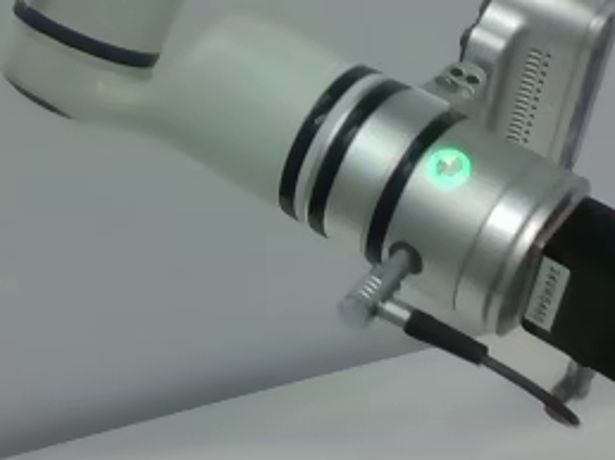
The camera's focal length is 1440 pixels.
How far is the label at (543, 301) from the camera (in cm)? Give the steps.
True span ~ 2.2 cm
Endpoints: (536, 324), (557, 263)
Span in pixels = sqrt((557 - 536)**2 + (324 - 263)**2) = 65 px
Depth = focal length * true span / span in pixels = 1440 * 2.2 / 65 = 48.7 cm
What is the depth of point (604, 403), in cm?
71.0
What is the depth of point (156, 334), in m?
0.83
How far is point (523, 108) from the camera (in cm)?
52.2
